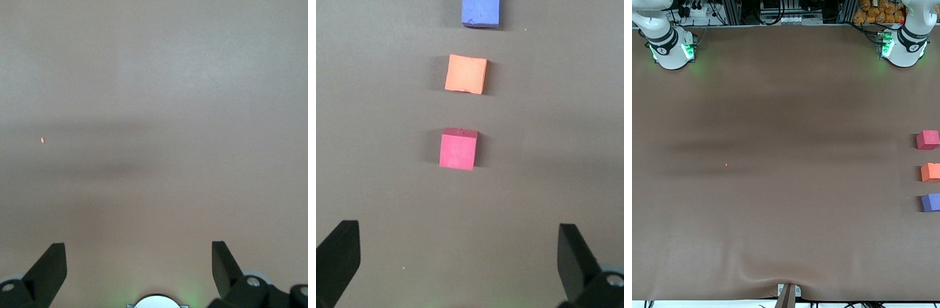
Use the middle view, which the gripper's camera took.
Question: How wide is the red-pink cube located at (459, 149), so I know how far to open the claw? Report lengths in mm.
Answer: 61

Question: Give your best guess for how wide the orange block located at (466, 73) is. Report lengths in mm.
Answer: 65

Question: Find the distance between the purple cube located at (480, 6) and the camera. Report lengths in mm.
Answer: 552

